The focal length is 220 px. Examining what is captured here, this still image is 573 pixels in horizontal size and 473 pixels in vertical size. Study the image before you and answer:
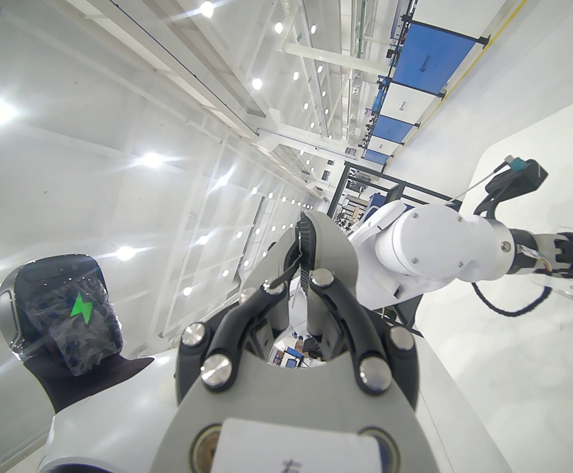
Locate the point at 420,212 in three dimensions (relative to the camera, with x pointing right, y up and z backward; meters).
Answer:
(0.127, 0.015, -0.217)

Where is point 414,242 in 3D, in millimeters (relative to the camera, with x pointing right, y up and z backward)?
(119, -15, -212)

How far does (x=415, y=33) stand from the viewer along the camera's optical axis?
308.0 centimetres

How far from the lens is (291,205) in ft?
22.516

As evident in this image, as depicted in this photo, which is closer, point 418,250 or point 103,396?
point 418,250

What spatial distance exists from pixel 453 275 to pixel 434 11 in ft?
13.936

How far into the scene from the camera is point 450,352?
1.544ft

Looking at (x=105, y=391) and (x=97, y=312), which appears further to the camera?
(x=97, y=312)

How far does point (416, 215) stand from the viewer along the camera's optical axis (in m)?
0.217

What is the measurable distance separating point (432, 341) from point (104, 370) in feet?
2.385

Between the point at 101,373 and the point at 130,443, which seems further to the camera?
the point at 101,373

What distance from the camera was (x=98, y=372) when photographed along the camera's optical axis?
323 millimetres

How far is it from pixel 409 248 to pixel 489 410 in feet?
1.183

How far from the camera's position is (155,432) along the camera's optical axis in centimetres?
24.7

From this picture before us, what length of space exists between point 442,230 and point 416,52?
15.327 ft

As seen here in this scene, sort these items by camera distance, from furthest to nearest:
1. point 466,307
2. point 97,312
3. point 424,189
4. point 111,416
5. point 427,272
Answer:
point 424,189 > point 466,307 > point 97,312 > point 111,416 > point 427,272

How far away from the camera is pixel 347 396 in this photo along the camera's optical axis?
2.12 inches

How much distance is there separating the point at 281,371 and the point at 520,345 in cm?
47.1

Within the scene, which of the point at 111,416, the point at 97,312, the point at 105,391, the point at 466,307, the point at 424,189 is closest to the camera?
the point at 111,416

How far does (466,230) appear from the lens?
0.697ft

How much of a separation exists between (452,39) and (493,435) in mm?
4510

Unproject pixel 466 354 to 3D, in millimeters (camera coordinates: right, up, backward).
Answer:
(351, -262, -422)

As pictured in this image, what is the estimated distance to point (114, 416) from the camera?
0.254m
